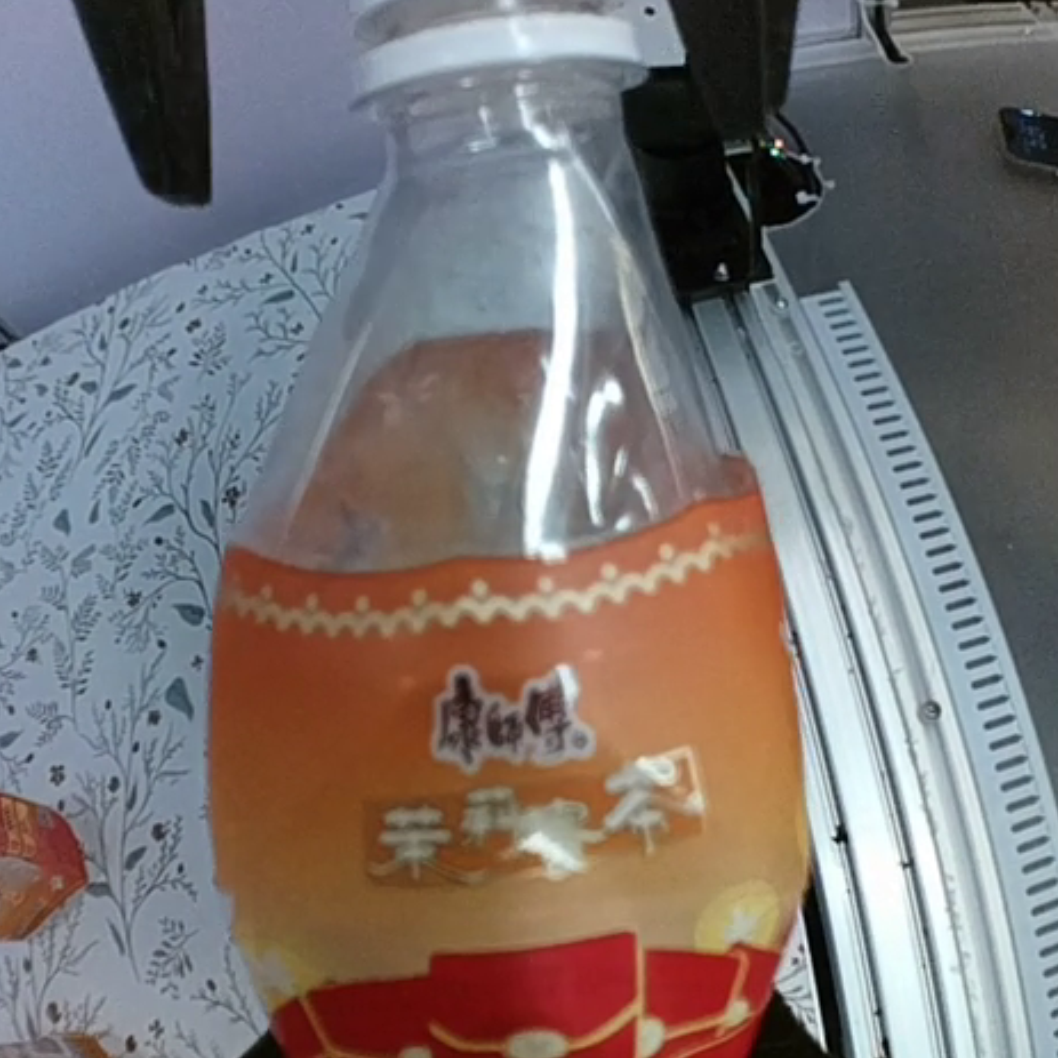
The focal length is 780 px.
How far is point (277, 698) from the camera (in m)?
0.052
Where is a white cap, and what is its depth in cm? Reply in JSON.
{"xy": [533, 37], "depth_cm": 6.1}
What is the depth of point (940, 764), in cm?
33.8
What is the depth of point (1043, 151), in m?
0.482
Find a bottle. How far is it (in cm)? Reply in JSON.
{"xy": [508, 807], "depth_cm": 4.8}
